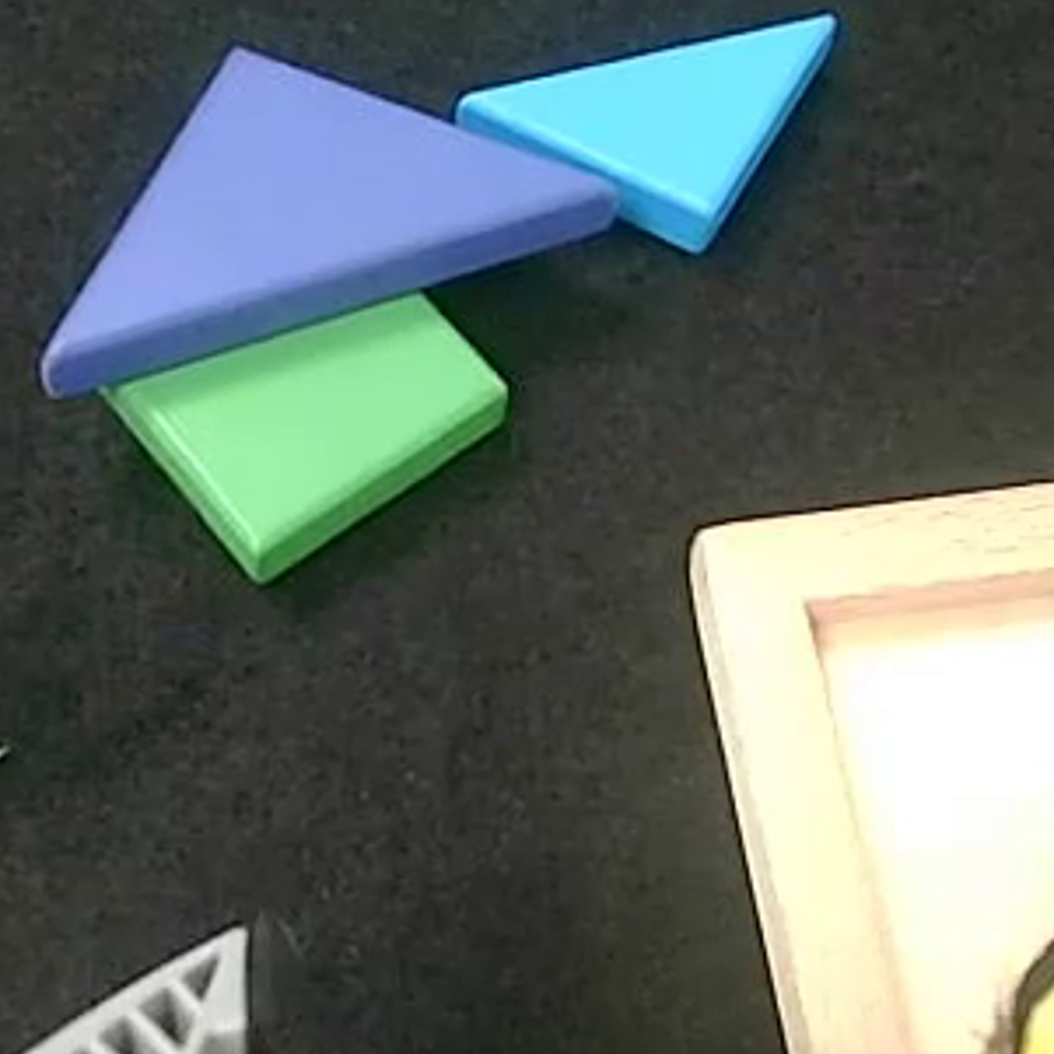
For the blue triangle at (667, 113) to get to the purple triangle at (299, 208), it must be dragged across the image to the left.
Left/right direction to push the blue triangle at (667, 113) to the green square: left.
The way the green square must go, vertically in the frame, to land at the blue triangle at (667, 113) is up.
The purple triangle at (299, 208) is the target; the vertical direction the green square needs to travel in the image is up.
